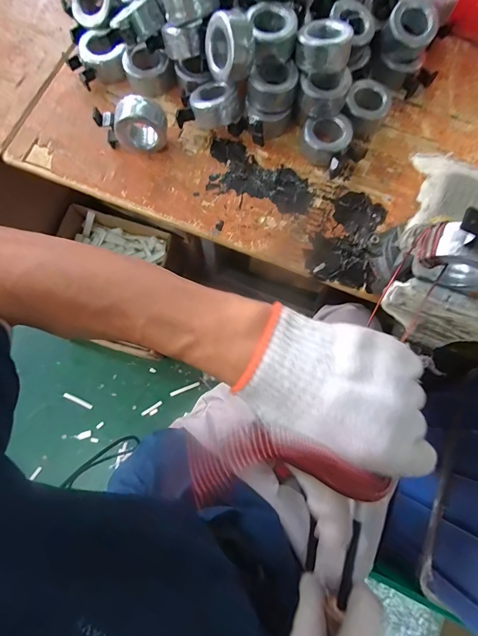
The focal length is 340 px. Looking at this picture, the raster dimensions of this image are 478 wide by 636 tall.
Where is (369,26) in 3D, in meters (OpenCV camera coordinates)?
(0.187, -0.421, 0.492)

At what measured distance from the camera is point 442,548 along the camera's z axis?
2.746ft

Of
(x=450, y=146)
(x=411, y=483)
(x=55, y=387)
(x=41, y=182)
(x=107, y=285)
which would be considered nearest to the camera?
(x=107, y=285)

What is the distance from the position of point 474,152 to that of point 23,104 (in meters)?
0.704

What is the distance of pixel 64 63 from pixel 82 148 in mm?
159

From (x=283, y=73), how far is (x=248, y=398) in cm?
46.8

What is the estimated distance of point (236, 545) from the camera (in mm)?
439

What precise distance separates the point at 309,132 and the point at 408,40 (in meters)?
0.202

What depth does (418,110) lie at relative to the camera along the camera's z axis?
1.800ft

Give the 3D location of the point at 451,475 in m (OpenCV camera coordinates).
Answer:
(0.565, 0.419, 0.908)

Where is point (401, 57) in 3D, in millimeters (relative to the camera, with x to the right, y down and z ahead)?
(249, -400, 523)

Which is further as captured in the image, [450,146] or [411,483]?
[411,483]

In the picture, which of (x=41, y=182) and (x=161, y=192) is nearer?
(x=161, y=192)

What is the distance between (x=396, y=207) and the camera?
0.498m

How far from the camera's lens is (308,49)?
0.450 meters

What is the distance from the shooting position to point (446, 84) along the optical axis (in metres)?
0.560

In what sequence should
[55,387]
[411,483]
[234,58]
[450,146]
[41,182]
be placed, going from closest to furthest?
1. [234,58]
2. [450,146]
3. [41,182]
4. [411,483]
5. [55,387]

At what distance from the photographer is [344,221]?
1.606 feet

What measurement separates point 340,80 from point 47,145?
17.25 inches

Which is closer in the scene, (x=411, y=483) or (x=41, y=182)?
(x=41, y=182)

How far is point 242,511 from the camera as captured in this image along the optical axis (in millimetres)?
469

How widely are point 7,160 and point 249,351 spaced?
0.534 m

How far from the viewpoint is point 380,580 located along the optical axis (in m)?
1.069
